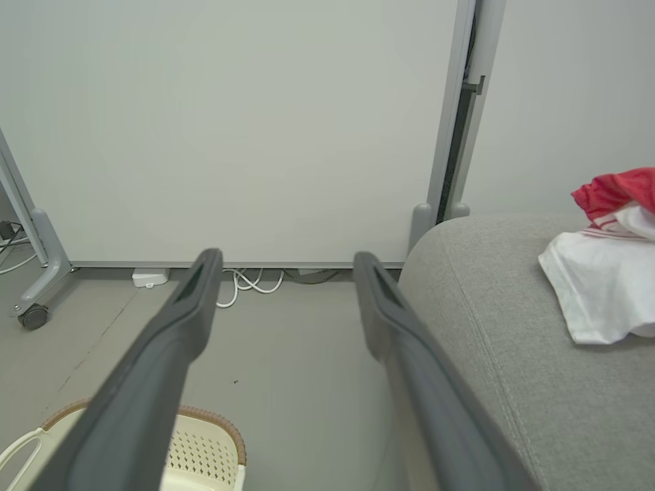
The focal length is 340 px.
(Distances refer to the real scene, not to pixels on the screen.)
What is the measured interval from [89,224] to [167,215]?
0.723 ft

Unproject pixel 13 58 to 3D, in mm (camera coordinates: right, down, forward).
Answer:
(-633, -381, 580)

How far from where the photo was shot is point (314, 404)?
615 millimetres

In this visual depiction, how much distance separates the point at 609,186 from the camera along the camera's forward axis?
0.34 meters

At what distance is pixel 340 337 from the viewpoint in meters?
0.75

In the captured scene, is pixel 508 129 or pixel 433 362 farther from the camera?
pixel 508 129

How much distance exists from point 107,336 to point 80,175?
0.39 meters

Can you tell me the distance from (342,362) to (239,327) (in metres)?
0.25

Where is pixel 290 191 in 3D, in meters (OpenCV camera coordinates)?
(-0.084, -0.124, 0.752)

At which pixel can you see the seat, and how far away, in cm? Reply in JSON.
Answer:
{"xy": [539, 395], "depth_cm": 25.5}

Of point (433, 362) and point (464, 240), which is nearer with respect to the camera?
point (433, 362)

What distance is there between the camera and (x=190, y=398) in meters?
0.61

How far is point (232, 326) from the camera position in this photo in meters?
0.77

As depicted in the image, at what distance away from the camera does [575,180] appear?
2.431 feet

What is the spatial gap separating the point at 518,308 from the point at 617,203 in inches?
5.70

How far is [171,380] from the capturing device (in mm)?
68

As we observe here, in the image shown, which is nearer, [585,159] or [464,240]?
[464,240]

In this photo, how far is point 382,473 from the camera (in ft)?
1.71
